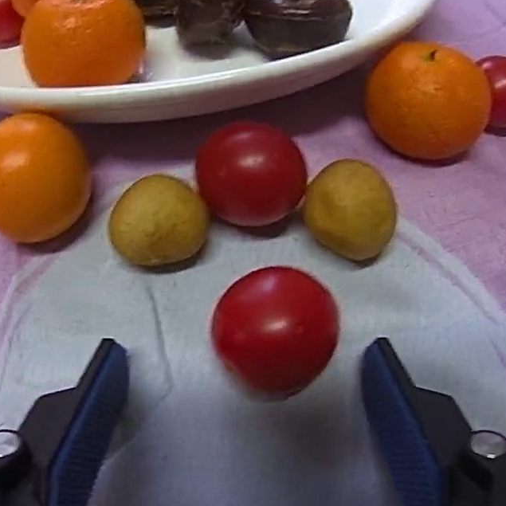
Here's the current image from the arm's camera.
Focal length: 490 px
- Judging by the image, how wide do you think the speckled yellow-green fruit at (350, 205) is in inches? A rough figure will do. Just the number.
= 1
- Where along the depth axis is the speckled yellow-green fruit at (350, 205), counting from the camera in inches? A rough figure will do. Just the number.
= 5
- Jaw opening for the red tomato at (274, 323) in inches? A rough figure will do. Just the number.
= 1
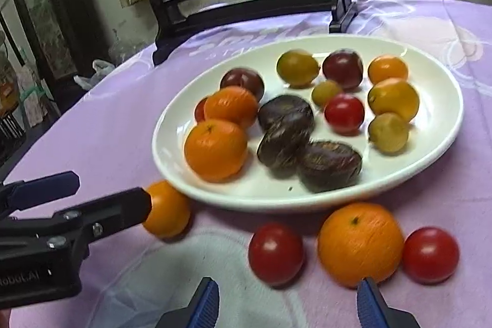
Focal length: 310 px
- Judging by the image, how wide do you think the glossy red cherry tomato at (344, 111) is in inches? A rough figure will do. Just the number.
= 1
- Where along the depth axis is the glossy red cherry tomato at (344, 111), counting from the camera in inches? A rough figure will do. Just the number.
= 8
